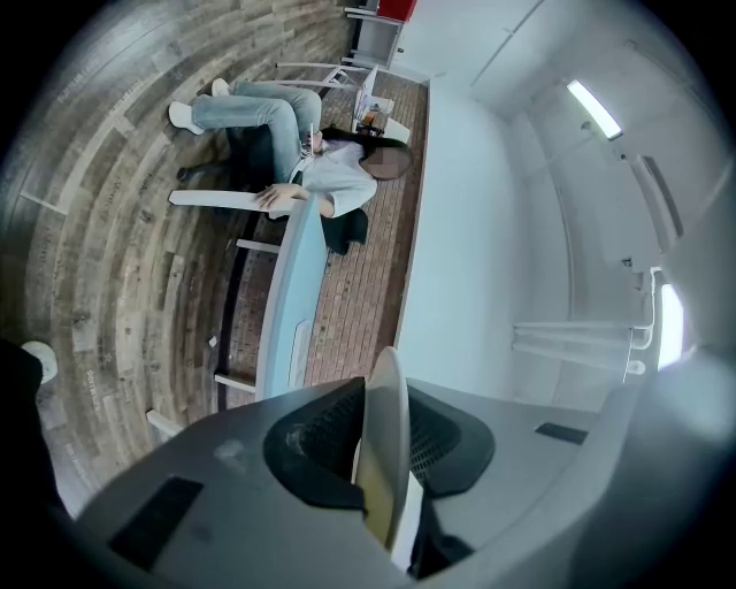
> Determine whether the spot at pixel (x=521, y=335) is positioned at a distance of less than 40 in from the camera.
no
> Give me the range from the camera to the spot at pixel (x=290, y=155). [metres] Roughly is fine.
0.58 m
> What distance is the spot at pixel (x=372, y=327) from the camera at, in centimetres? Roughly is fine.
142 cm
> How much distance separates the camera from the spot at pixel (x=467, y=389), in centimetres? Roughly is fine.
142 cm
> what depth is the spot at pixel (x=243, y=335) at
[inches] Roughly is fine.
46 in
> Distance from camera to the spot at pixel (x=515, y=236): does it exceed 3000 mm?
no
